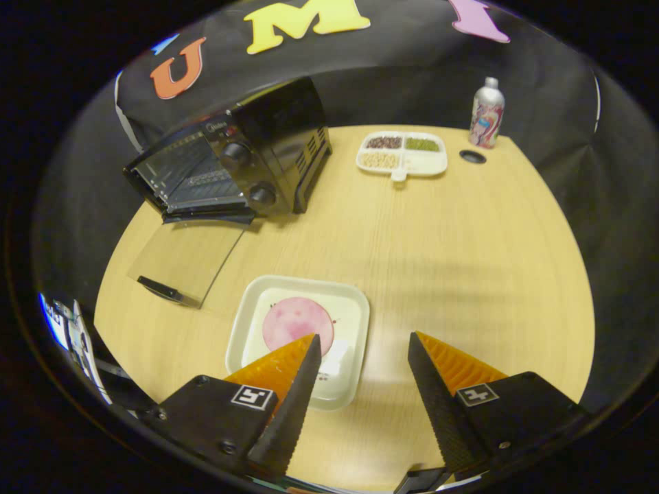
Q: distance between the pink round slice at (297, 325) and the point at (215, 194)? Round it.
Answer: 29 cm.
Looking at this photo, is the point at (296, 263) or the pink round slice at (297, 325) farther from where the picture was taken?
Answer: The point at (296, 263).
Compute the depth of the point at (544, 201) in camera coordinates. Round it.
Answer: 24 cm.
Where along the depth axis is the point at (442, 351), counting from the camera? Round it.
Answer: 10 cm.
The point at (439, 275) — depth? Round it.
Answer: 22 cm.
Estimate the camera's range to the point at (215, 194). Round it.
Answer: 35 cm.
